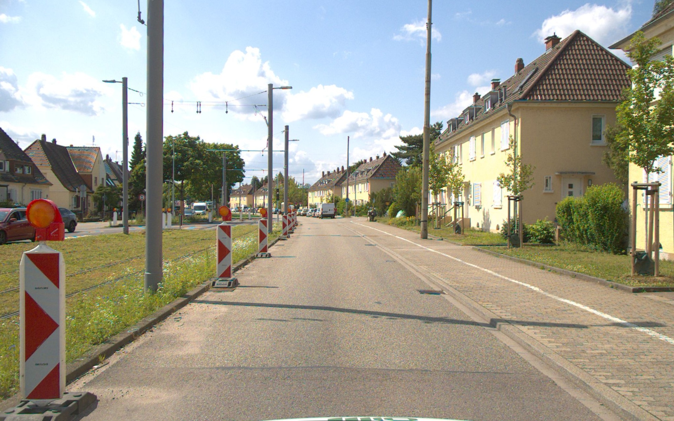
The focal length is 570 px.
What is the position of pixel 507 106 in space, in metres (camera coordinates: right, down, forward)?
(8.14, -4.74, 27.97)

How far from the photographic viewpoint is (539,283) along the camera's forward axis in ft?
36.1

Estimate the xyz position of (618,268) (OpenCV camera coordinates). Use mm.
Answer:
(6125, 1306, 12601)

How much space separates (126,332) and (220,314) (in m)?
1.62

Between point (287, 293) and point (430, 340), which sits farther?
point (287, 293)

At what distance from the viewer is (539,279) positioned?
11.7 m

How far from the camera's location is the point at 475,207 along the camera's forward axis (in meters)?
36.0

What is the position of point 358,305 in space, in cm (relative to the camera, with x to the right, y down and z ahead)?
(24, 142, 862)

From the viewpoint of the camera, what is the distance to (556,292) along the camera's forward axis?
1004cm

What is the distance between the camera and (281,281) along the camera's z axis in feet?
37.7

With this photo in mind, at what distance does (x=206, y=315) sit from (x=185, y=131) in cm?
6384

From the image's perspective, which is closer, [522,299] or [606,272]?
[522,299]

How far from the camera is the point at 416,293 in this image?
1008 cm

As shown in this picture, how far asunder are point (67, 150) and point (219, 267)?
74759 millimetres

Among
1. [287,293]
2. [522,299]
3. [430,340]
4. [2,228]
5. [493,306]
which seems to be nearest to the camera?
[430,340]

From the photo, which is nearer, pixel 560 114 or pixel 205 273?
pixel 205 273

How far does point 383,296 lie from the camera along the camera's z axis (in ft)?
31.3

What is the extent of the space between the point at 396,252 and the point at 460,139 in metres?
23.0

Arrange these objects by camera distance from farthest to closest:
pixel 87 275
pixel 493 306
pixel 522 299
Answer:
1. pixel 87 275
2. pixel 522 299
3. pixel 493 306

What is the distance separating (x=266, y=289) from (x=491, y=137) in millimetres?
24736

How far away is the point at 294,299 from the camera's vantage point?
9.21 meters

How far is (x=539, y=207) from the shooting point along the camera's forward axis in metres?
27.7

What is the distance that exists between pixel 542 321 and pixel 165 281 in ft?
19.3
